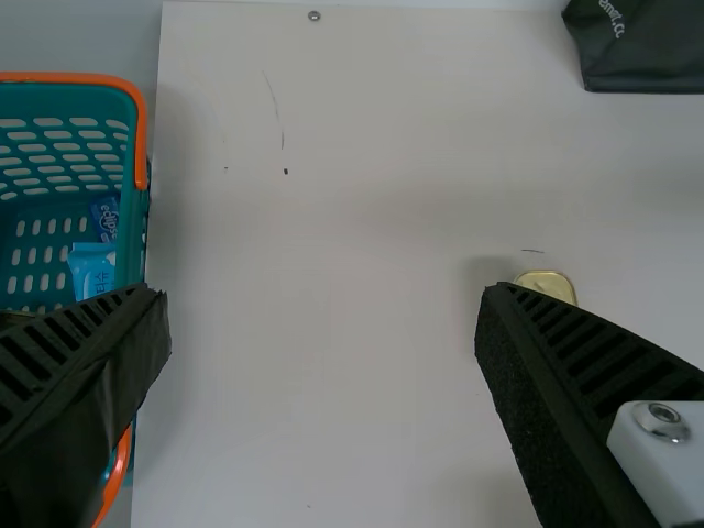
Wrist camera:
Where along the depth axis is the surface at column 183, row 255, counting from the camera? Give it in m.
0.388 meters
Between the surface at column 396, row 201 and the surface at column 198, row 84, what's the distance? Give it in m.
0.243 meters
Okay, how far behind the surface at column 293, row 297 does the surface at column 528, row 77 sit? Give it in m.
0.117 meters
Find the depth of the surface at column 283, row 290. Give it in m.
0.386 meters
Work out which of the surface at column 497, row 479 and the surface at column 396, row 201 is closer to the camera.
The surface at column 497, row 479
What's the camera's distance to the surface at column 198, row 84? Give it in m.
0.450 meters
How distant is the surface at column 283, row 290 from the surface at column 183, row 255? Give it in m.
0.097 meters
